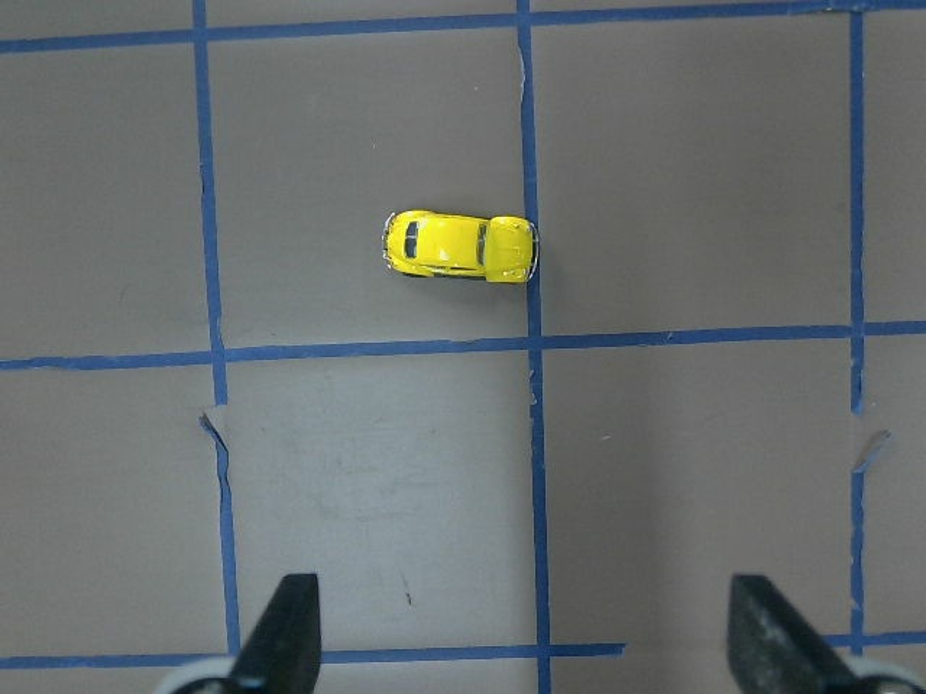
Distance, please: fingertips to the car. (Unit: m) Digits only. 0.329
